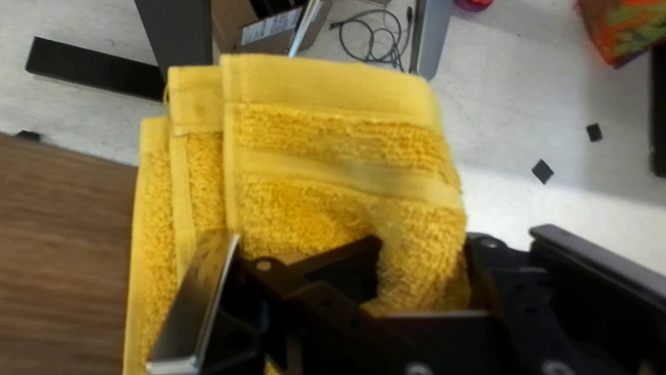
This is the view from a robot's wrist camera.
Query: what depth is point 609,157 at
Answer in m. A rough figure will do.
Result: 1.17 metres.
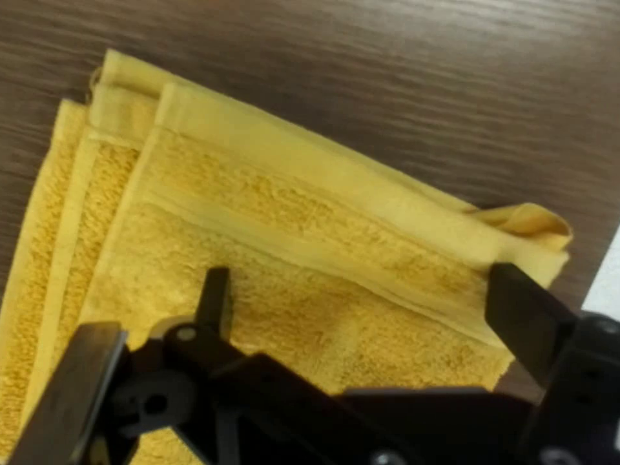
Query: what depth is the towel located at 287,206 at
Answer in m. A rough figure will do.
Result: 0.16 metres.
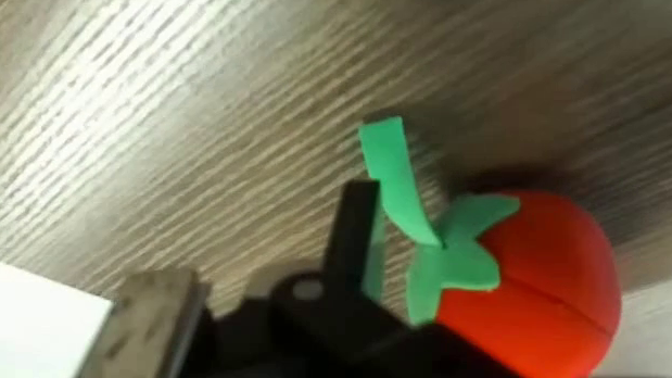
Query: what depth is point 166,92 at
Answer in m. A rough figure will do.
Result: 0.19 metres.
